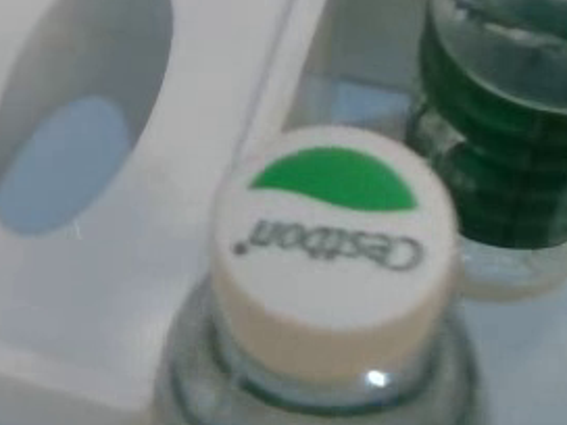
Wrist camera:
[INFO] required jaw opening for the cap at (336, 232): 31 millimeters
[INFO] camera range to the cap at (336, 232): 164 millimeters
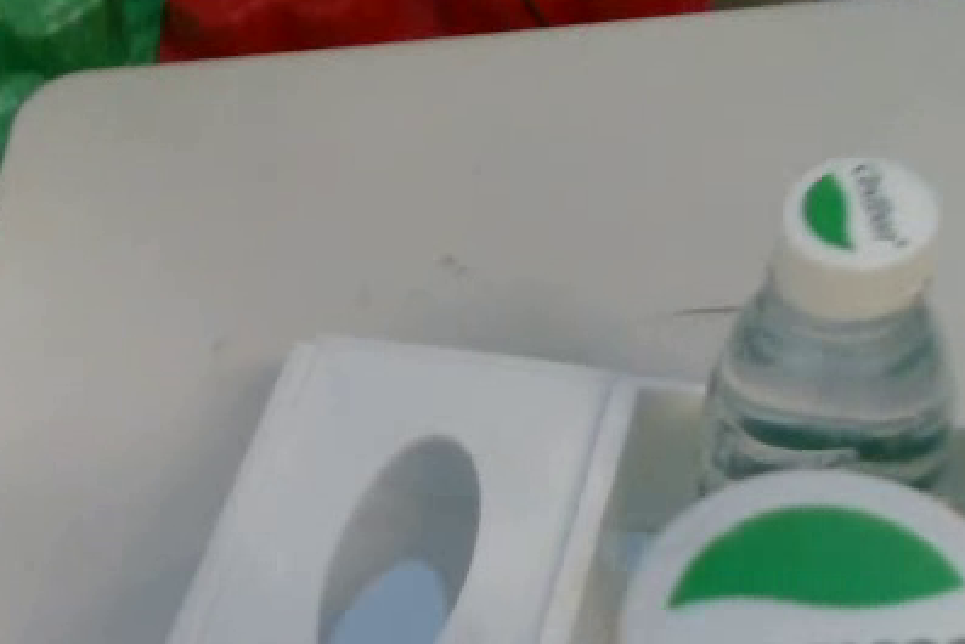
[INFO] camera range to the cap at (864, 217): 309 millimeters
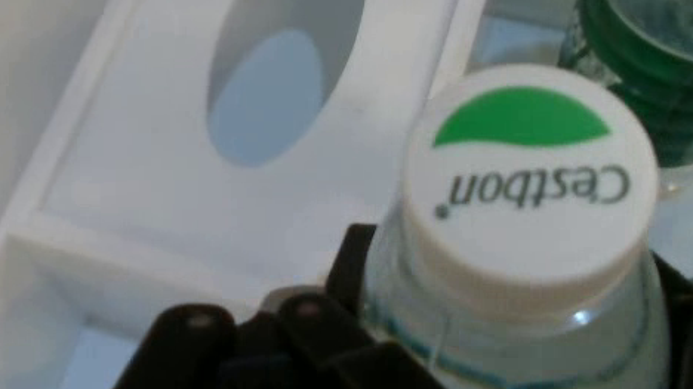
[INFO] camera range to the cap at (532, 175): 122 millimeters
